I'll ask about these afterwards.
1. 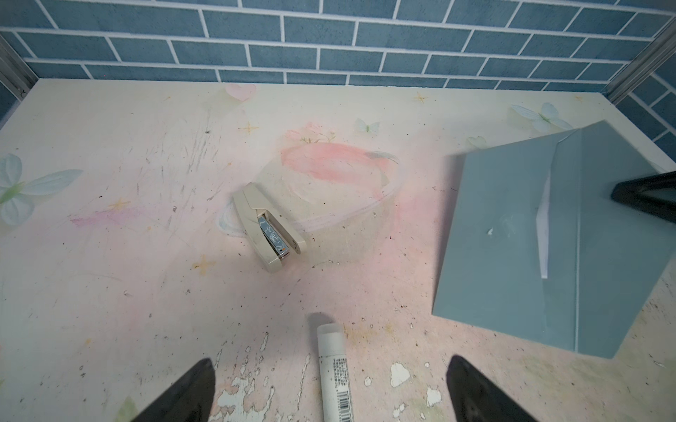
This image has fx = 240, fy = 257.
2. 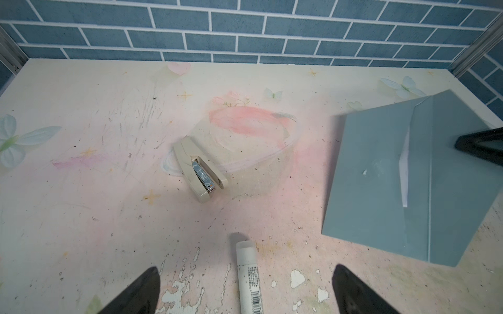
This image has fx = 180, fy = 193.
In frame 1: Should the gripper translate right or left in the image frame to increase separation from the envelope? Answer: left
